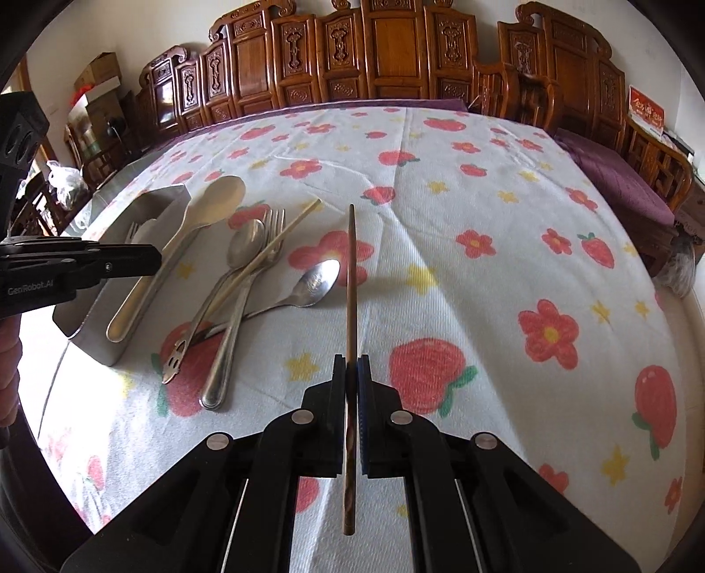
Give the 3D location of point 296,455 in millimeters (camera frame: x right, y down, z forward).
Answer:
(-15, 44, 66)

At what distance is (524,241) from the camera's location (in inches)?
8.23

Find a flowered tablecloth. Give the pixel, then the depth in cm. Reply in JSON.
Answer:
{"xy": [485, 212], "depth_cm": 23.7}

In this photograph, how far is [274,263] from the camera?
222 millimetres

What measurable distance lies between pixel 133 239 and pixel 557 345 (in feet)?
1.44

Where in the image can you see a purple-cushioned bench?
(617, 176)

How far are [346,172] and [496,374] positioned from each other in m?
0.27

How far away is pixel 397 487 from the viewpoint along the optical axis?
0.12m

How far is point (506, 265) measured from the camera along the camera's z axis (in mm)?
195

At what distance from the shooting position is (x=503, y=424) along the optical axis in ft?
0.41

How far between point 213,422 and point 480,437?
0.509 feet

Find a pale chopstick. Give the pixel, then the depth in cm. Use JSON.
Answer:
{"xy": [299, 218], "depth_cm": 24.5}

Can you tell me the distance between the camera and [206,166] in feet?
1.33

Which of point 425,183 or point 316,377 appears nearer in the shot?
point 316,377

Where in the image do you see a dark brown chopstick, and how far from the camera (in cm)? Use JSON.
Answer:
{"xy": [351, 273], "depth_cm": 16.4}

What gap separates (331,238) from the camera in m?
0.23

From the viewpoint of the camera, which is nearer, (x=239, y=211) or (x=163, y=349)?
(x=163, y=349)

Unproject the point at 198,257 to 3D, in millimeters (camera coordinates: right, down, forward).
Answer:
(-156, -41, 245)

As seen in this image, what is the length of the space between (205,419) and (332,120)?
0.53 metres

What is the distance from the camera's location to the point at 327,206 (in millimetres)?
265

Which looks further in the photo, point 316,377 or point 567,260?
point 567,260
